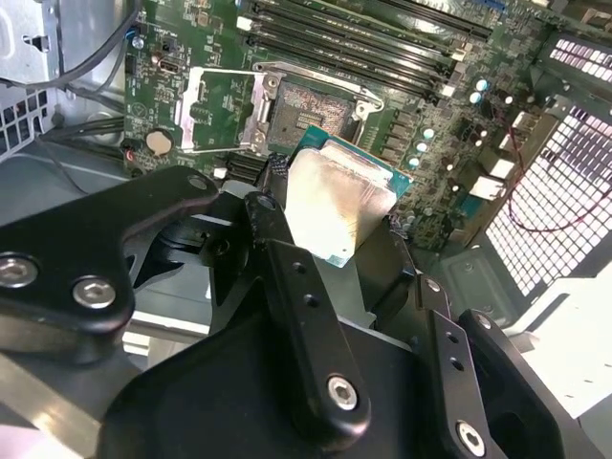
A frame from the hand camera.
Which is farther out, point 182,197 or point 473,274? Point 473,274.
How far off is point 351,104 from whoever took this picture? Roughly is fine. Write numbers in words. Twenty-nine centimetres.
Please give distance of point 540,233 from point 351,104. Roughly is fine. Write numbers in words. Sixteen centimetres.
